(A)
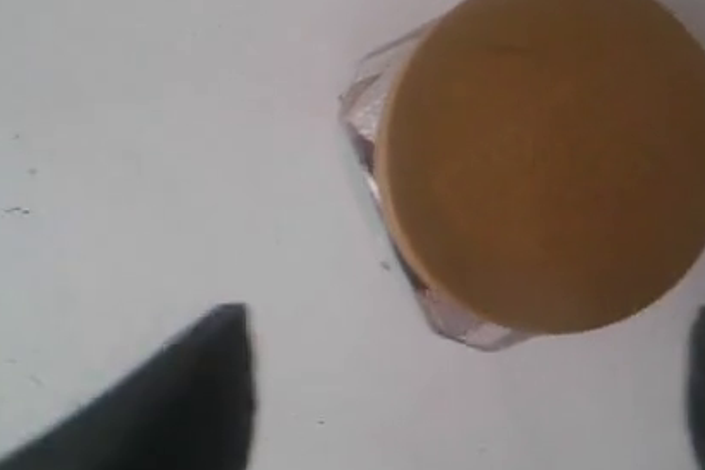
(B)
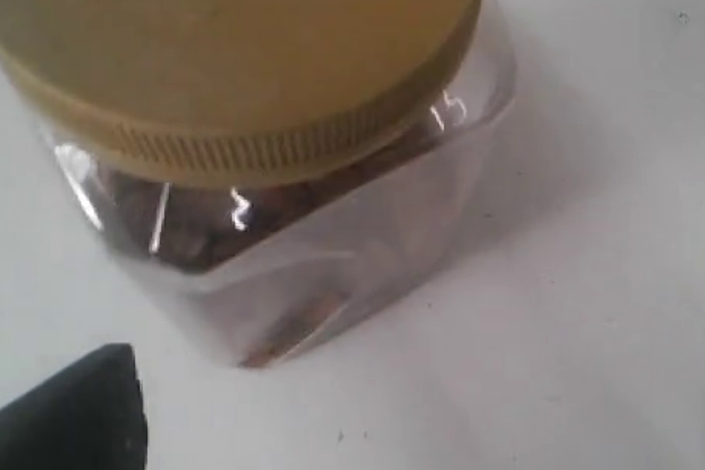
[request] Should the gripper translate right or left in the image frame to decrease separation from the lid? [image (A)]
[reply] Right
